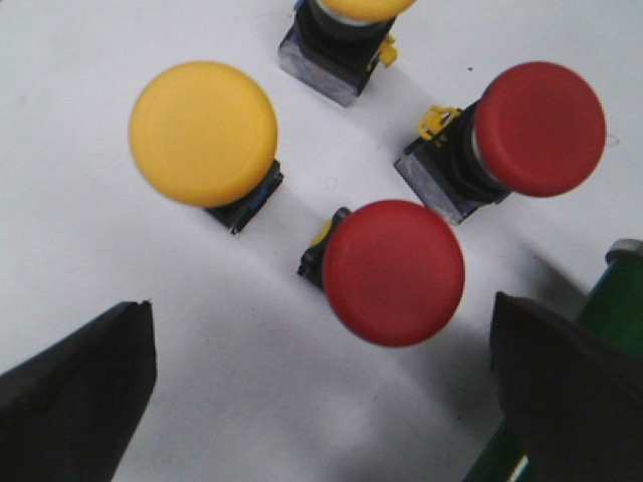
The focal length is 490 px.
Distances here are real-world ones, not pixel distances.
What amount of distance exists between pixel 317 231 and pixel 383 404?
7.5cm

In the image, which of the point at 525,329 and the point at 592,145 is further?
the point at 592,145

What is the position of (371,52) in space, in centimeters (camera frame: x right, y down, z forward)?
(1.8, -6.0, 17.7)

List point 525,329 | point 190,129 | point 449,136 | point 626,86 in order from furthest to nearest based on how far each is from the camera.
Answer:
point 626,86 > point 449,136 > point 190,129 > point 525,329

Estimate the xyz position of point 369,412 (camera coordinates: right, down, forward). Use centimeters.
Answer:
(1.9, 7.8, 19.9)

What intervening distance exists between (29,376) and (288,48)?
0.153 metres

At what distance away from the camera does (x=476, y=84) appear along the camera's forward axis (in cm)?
22.1

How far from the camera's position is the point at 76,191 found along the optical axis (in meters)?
0.197

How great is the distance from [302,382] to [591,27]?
0.207 metres

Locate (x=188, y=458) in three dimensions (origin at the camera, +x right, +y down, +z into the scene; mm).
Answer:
(-51, 92, 190)

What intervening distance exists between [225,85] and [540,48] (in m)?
0.163

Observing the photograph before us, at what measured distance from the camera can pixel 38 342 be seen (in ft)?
0.618

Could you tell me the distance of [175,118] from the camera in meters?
0.129

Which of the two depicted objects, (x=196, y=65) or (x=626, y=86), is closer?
(x=196, y=65)

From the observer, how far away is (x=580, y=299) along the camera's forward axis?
0.214 m

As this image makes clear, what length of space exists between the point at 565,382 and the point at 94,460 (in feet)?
0.247

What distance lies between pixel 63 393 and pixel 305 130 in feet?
0.512

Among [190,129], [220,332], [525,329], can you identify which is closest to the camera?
[525,329]

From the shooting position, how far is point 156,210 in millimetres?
199

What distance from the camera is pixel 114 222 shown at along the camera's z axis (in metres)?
0.197

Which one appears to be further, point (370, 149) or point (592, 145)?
point (370, 149)

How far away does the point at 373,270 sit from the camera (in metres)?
0.130

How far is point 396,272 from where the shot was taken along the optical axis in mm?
130
